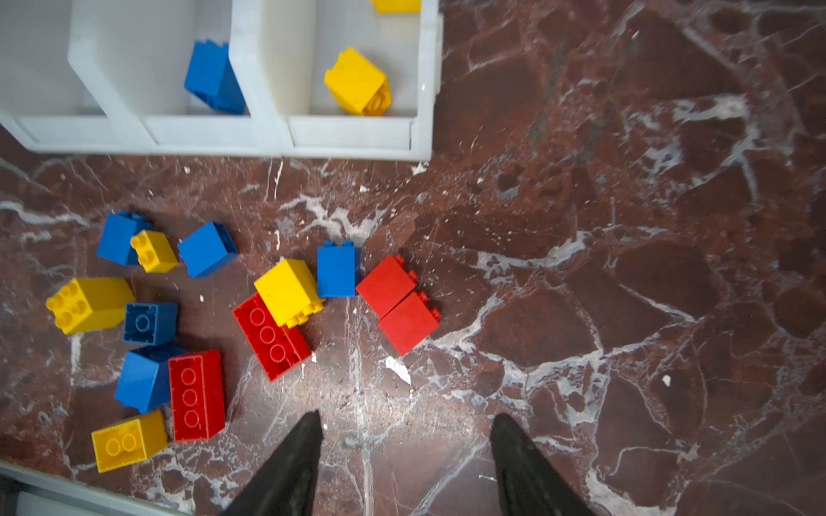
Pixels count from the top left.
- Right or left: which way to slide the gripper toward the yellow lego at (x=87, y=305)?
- Left
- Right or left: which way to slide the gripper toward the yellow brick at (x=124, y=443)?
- Left
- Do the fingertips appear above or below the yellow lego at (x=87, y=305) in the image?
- Below
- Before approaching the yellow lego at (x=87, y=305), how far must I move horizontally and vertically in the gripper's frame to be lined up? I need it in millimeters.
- 263 millimeters to the left; 51 millimeters down
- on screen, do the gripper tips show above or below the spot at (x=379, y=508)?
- Above
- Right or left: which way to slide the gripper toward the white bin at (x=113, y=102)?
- Left
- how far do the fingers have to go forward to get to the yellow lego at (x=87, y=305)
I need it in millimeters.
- 133 millimeters
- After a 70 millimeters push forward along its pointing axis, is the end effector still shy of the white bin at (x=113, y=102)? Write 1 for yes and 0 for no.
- 1
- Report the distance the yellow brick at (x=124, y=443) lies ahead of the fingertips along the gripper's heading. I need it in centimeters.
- 9.0 centimeters
